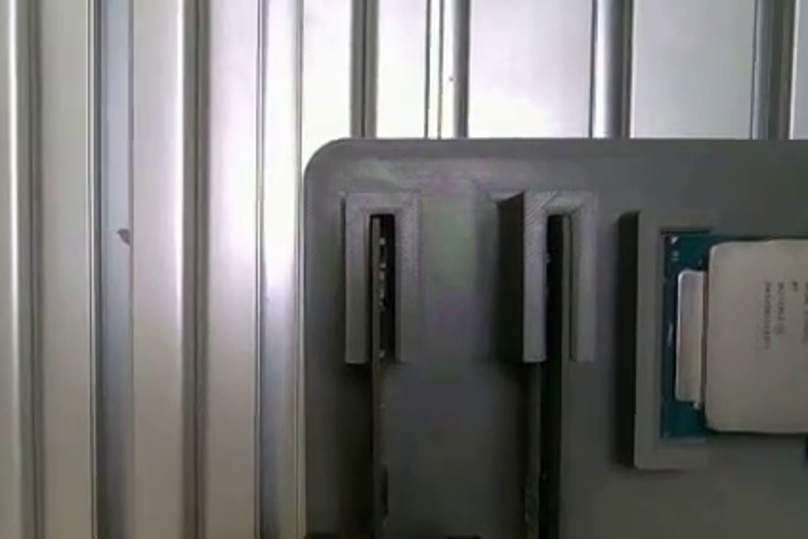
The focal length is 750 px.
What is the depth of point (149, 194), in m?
0.180
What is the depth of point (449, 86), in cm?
18.1
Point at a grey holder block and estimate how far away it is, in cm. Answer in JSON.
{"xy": [463, 440], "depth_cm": 17.6}
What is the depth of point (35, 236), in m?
0.181
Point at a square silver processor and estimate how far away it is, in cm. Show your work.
Location: (787, 337)
Edge pixels: (794, 435), (801, 240)
Apparent span = sqrt((801 - 794)**2 + (435 - 240)**2) = 195 px
Actual span ~ 4.3 cm
Distance from the camera = focal length * actual span / apparent span = 750 * 4.3 / 195 = 16.5 cm
